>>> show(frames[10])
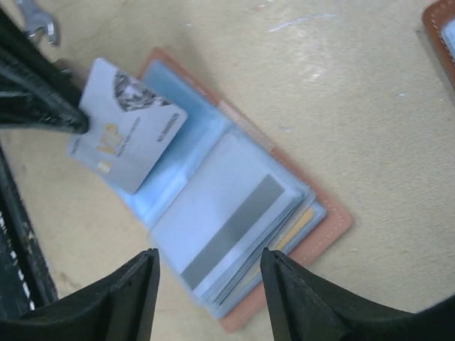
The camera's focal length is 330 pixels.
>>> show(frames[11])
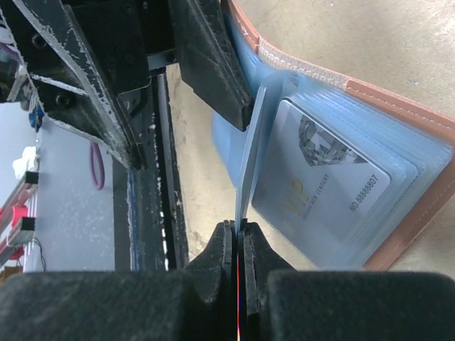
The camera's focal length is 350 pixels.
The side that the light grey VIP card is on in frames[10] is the left.
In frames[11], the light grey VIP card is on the right.
